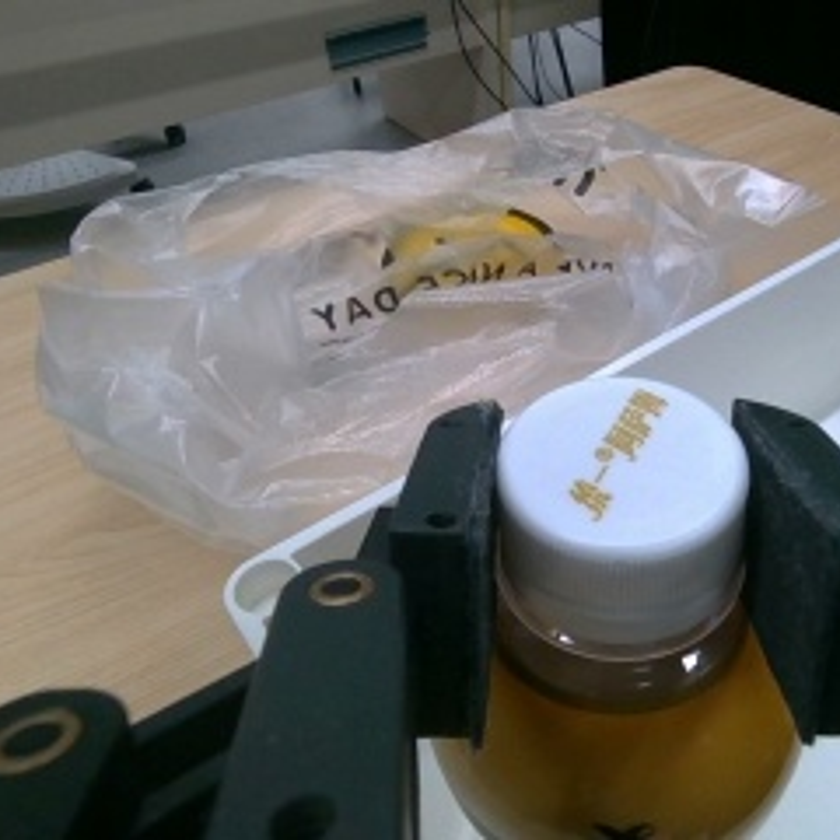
**Estimate the white screw cap at (x=621, y=481)'s real width, not how big it looks in the image.**
Approximately 2.7 centimeters.

